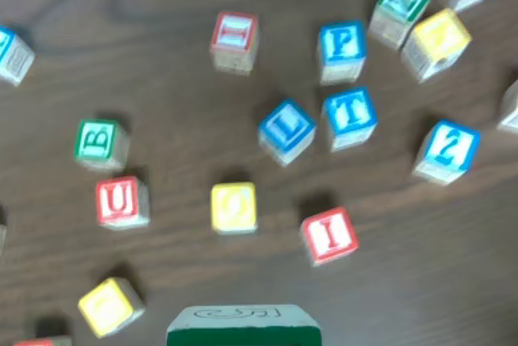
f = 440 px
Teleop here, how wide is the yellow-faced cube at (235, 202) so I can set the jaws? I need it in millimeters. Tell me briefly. The yellow-faced cube at (235, 202) has a width of 31 mm.
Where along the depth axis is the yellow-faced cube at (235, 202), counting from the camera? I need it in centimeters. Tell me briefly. In camera coordinates, the yellow-faced cube at (235, 202) has a depth of 30.4 cm.
